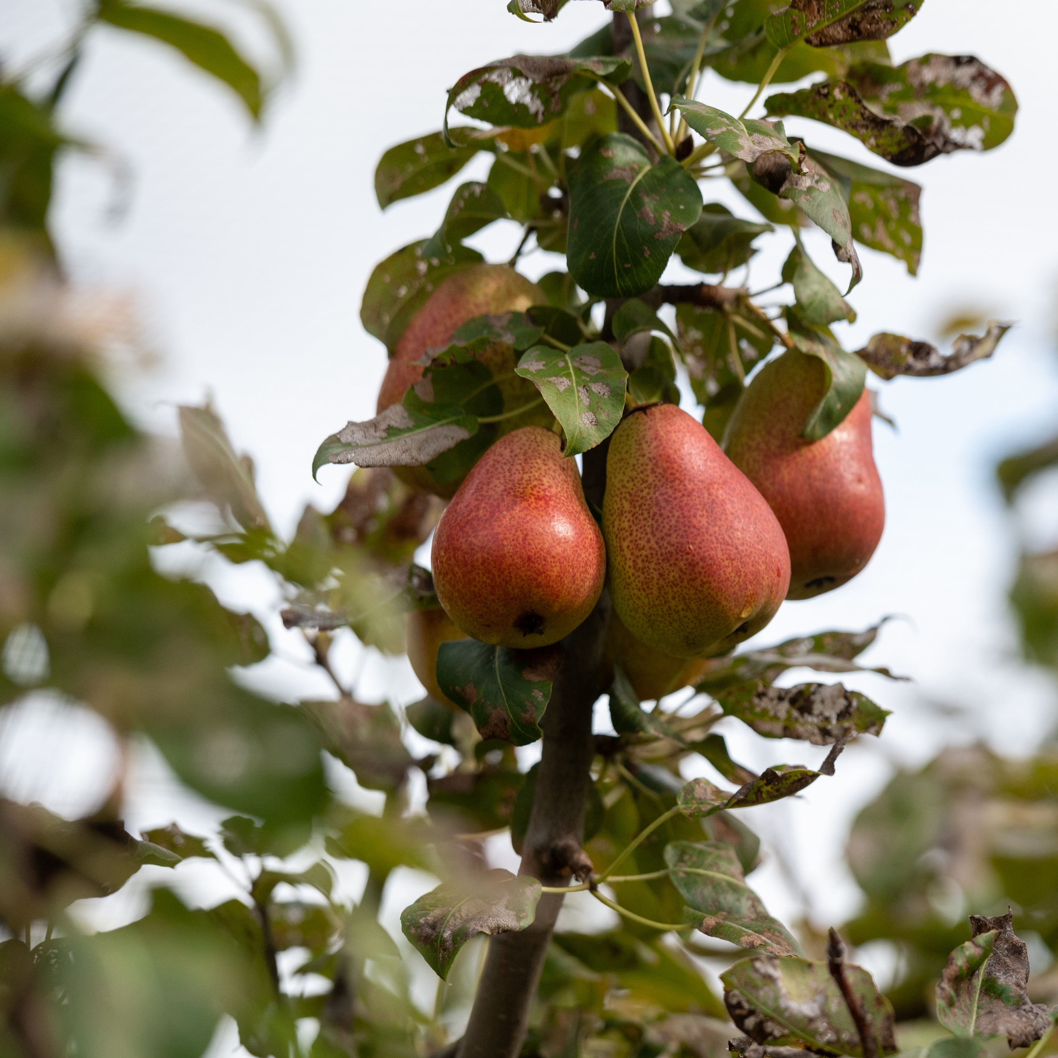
(1) camera to point (586, 368) distance pls
I need it in centimetres. Round it.
Solution: 65 centimeters
(2) For this image, determine the depth of the leaf with hole at pixel (626, 216). I need it in centimetres. Round it.
Solution: 65 centimeters
(3) What is the true 3D distance from the green leaf at pixel (912, 107) to the leaf with hole at pixel (626, 216), in centimetres? Round it.
Solution: 15 centimeters
(4) how far away is the cluster of pear at pixel (653, 513) from the camera in this shot
I need it in centimetres. Round it.
Solution: 66 centimeters
(5) What's farther from the viewpoint: the green leaf at pixel (912, 107) or point (8, 367)?
Solution: point (8, 367)
(6) Is the pear at pixel (688, 537) in excess of 100 centimeters from the lens?
Solution: no
